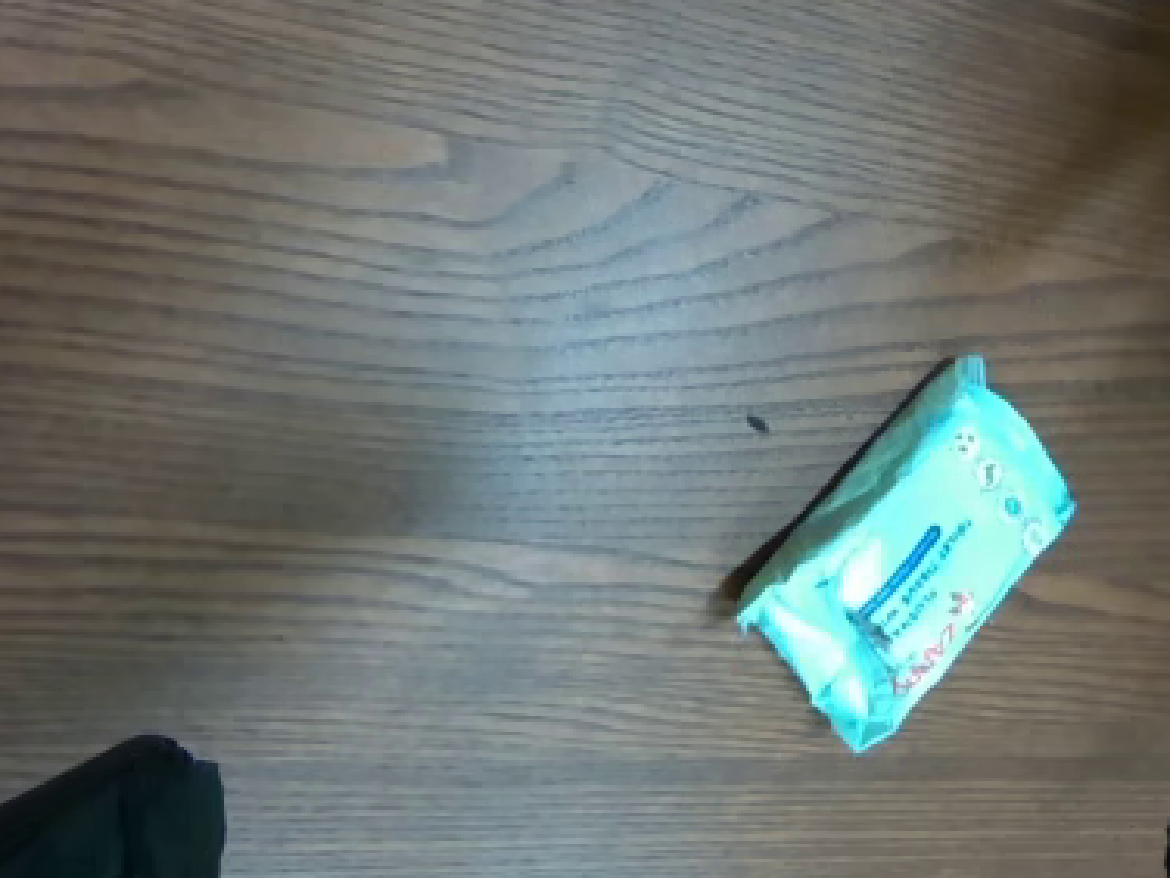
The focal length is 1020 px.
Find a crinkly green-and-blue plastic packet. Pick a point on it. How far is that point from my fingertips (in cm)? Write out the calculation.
Where the fingertips would meet: pixel (674, 799), depth ≈ 9.5 cm
Crinkly green-and-blue plastic packet: pixel (879, 590), depth ≈ 33.6 cm
Ahead = object depth - fingertip depth = 33.6 - 9.5 = 24.1 cm
Right of the fingertips ≈ 6.5 cm
Down from the fingertips ≈ 1.6 cm
Total distance = √(ahead² + right² + down²) = √(24.1² + 6.5² + 1.6²) = 25.0 cm
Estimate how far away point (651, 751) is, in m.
0.344
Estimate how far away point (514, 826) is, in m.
0.331
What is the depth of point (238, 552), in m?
0.296
